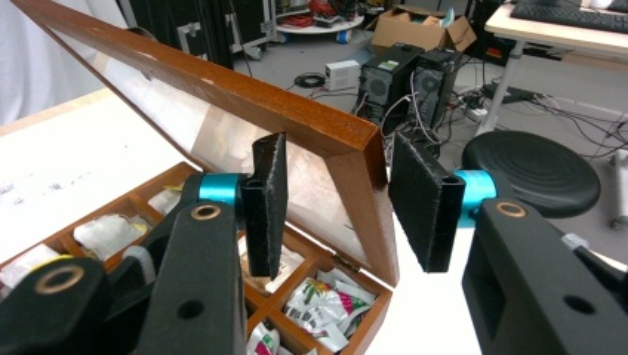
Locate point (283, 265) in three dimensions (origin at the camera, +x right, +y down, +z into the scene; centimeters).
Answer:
(-2.4, 7.1, 26.1)

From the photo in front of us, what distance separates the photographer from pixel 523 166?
788 millimetres

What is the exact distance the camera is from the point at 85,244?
0.272 meters

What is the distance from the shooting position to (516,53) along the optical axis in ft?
4.416

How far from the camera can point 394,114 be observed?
5.313 feet

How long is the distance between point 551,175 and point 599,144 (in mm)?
1253

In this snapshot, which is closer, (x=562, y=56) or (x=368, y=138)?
(x=368, y=138)

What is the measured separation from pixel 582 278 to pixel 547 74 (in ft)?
5.504

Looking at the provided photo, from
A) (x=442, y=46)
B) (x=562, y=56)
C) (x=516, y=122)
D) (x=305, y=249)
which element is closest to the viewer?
(x=305, y=249)

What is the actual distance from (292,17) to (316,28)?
0.861 feet

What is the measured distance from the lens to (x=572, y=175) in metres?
0.764

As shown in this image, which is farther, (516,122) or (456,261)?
(516,122)

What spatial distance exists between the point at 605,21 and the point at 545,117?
0.981 meters

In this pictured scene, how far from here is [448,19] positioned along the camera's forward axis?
2205 mm

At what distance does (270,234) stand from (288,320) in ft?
0.524

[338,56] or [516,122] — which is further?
[338,56]

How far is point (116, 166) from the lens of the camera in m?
0.432

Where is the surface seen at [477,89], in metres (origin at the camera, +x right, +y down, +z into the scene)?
(1.058, -0.570, 2.053)

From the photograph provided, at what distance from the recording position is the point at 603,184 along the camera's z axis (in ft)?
4.659

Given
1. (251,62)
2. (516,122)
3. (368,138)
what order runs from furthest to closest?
1. (251,62)
2. (516,122)
3. (368,138)

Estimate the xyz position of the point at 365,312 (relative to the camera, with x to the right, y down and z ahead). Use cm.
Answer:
(3.7, 9.6, 22.7)

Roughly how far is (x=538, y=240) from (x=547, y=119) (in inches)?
86.61

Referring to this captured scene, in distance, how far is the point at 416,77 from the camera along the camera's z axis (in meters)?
1.583
